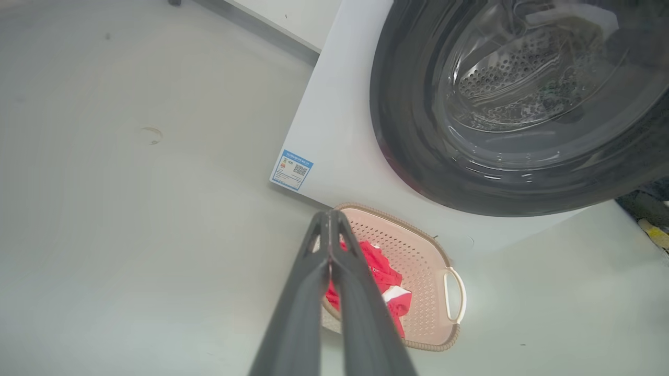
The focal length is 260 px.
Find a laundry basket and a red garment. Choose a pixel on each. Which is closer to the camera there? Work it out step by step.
Laundry basket: at (414, 254), depth ≈ 60.1 cm
Red garment: at (387, 277), depth ≈ 54.3 cm
Depths: 54.3 < 60.1
Answer: red garment
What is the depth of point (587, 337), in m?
0.881
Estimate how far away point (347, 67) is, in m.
0.380
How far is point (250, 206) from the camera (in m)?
0.592
